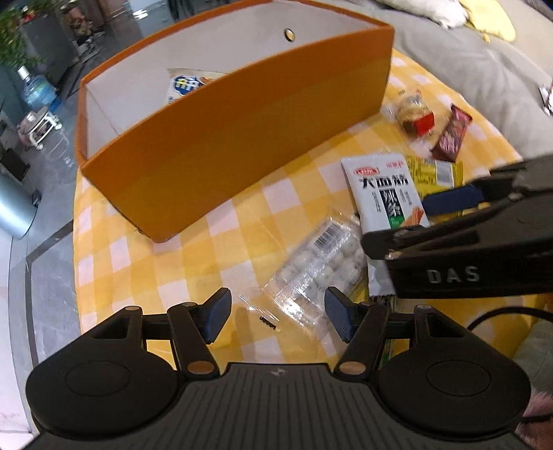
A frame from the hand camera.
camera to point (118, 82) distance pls 9.5 inches
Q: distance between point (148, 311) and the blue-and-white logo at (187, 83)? 9.0 inches
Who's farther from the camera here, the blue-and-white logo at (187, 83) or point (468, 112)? Point (468, 112)
